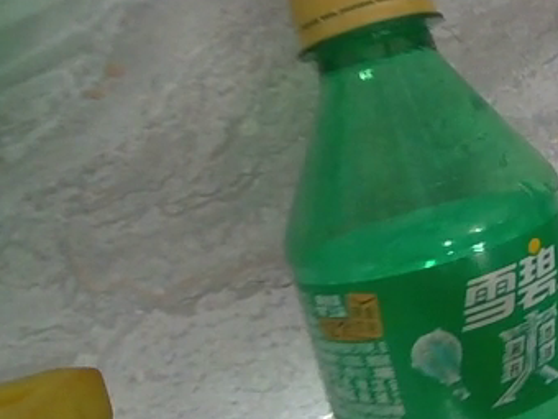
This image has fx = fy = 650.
The image puts the green plastic bottle @ [443, 326] at a depth of 11.1 centimetres.
The image puts the spot at [233, 314] at a depth of 17.9 centimetres.
The image puts the spot at [237, 221] at a depth of 17.6 centimetres.
The image puts the spot at [527, 114] at a depth of 16.3 centimetres.
